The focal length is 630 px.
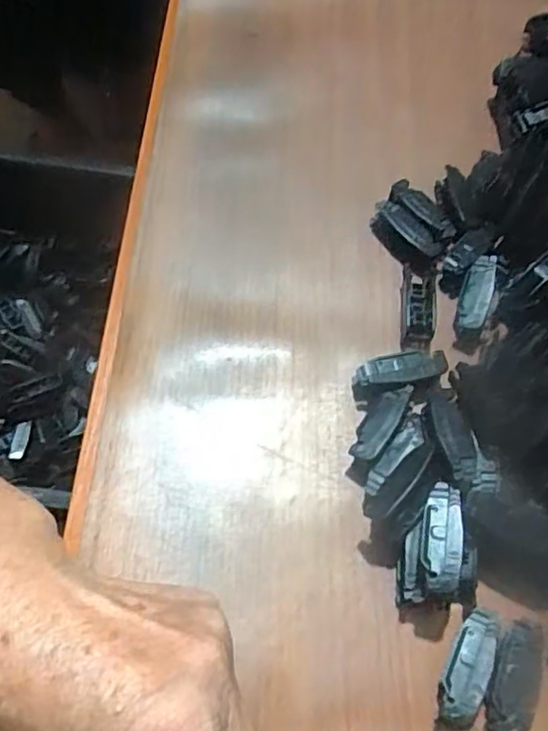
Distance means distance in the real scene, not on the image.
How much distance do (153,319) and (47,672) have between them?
7.85 inches

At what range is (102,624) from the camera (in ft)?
0.691

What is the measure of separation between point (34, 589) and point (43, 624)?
0.043ft

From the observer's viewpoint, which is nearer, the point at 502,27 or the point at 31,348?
the point at 502,27

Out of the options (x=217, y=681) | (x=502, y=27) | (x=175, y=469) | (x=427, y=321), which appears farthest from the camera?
(x=502, y=27)

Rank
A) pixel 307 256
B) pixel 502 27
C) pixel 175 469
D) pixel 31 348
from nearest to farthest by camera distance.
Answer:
pixel 175 469 → pixel 307 256 → pixel 502 27 → pixel 31 348

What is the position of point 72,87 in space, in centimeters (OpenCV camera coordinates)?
(-34.2, -47.3, 110.4)

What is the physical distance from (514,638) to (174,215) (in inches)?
11.65

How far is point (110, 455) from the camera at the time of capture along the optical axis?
313mm

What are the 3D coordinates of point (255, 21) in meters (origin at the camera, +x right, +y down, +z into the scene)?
(-0.013, -0.257, 0.475)

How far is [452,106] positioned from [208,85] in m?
0.173

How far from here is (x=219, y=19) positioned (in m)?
0.475

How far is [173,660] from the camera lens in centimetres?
20.2

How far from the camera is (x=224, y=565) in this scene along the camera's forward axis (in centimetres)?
28.9

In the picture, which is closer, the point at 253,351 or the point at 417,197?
the point at 253,351

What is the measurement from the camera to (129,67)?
3.315 ft

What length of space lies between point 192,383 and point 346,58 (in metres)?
0.298

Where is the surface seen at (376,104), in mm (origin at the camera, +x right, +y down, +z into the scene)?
(74, -189, 454)

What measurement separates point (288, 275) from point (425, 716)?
0.238 meters

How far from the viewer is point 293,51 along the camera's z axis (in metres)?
0.475

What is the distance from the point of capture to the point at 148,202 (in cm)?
39.0

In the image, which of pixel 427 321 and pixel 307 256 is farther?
pixel 307 256

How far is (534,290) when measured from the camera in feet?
1.042
